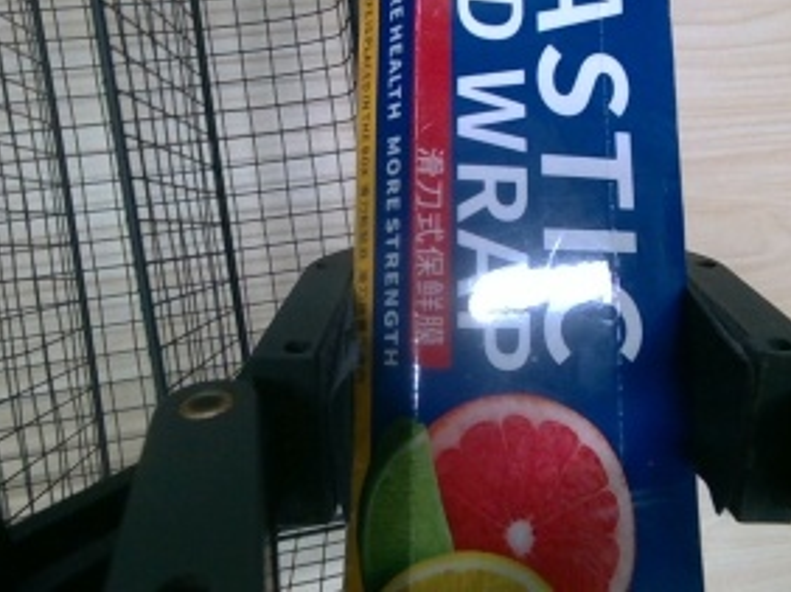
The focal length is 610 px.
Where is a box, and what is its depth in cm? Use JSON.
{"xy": [525, 489], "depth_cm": 7.8}
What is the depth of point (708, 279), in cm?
9.1
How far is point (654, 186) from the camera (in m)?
0.090
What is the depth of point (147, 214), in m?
0.307
